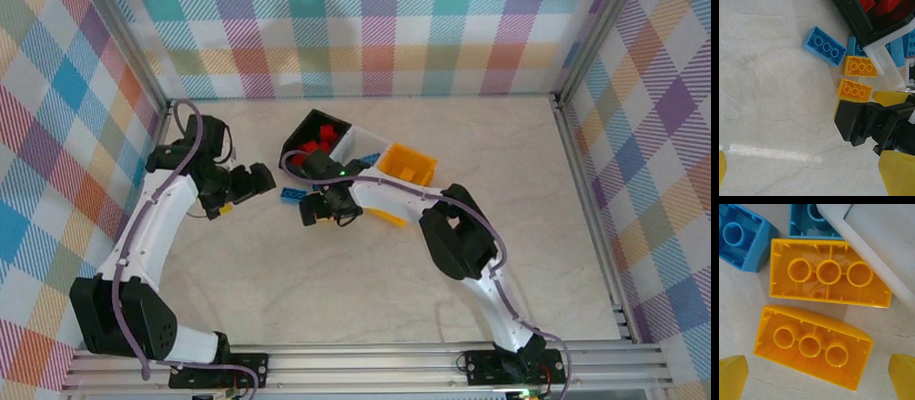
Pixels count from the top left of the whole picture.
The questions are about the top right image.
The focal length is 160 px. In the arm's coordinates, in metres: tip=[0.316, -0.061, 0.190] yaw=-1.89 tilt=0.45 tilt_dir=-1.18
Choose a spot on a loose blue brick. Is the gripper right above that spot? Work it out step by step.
Loose blue brick: at (824, 45)
Where the gripper would land: (763, 104)
Gap right in the image ≈ 0.094 m
Gap up in the image ≈ 0.089 m
Image right, in the arm's axes = (cos(yaw), sin(yaw)) = (cos(-1.89), sin(-1.89)) = (-0.314, -0.949)
Image up, in the arm's axes = (-sin(yaw), cos(yaw)) = (0.949, -0.314)
Move = gap right * image right + gap up * image up = 0.094 * (-0.314, -0.949) + 0.089 * (0.949, -0.314) = (0.055, -0.117) m
Target = tip + move = (0.316, -0.061) + (0.055, -0.117) = (0.371, -0.178) m
Length of the move = sqrt(0.055^2 + (-0.117)^2) = 0.129 m
Lined up (within 0.02 m)? 0.129 >= 0.02, so no
